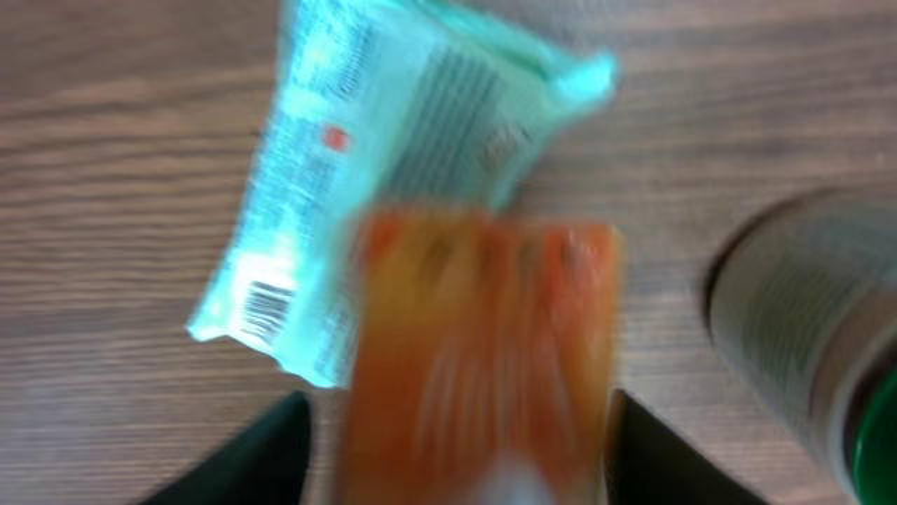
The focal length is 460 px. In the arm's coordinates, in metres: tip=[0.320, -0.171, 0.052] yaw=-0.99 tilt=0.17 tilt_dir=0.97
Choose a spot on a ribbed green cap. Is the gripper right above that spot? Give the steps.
Ribbed green cap: pixel (876, 435)
Going straight down, the gripper lands at: (445, 415)
Offset right in the picture ≈ 0.082 m
Offset up in the picture ≈ 0.004 m
Picture right, in the arm's axes = (cos(yaw), sin(yaw)) = (cos(-0.99), sin(-0.99)) = (0.549, -0.836)
Picture up, in the arm's axes = (-sin(yaw), cos(yaw)) = (0.836, 0.549)
Move = offset right · picture right + offset up · picture up = 0.082 · (0.549, -0.836) + 0.004 · (0.836, 0.549) = (0.048, -0.066) m
New position = tip + move = (0.320, -0.171) + (0.048, -0.066) = (0.368, -0.237) m
Distance to move = √(0.048² + (-0.066)²) = 0.082 m
Lined up (within 0.02 m)? 0.082 ≥ 0.02, so no
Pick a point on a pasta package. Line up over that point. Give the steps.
Pasta package: pixel (478, 413)
Going straight down, the gripper lands at: (445, 415)
Offset right in the picture ≈ 0.007 m
Offset up in the picture ≈ 0.016 m
Picture right, in the arm's axes = (cos(yaw), sin(yaw)) = (cos(-0.99), sin(-0.99)) = (0.549, -0.836)
Picture up, in the arm's axes = (-sin(yaw), cos(yaw)) = (0.836, 0.549)
Move = offset right · picture right + offset up · picture up = 0.007 · (0.549, -0.836) + 0.016 · (0.836, 0.549) = (0.017, 0.003) m
New position = tip + move = (0.320, -0.171) + (0.017, 0.003) = (0.337, -0.168) m
Distance to move = √(0.017² + 0.003²) = 0.017 m
Lined up before moving (within 0.02 m)? 0.017 < 0.02, so yes
